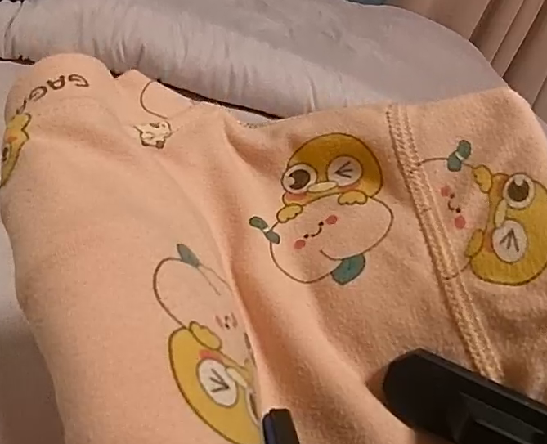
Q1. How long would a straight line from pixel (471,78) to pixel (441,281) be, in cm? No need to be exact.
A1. Roughly 77 cm.

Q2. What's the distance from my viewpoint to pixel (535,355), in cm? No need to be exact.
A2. The depth is 9 cm.

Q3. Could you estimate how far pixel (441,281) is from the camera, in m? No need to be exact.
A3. Estimated at 0.10 m.

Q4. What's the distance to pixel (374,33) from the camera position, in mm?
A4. Roughly 734 mm from the viewpoint.

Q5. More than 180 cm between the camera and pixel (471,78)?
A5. No

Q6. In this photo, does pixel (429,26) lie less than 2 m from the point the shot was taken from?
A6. Yes

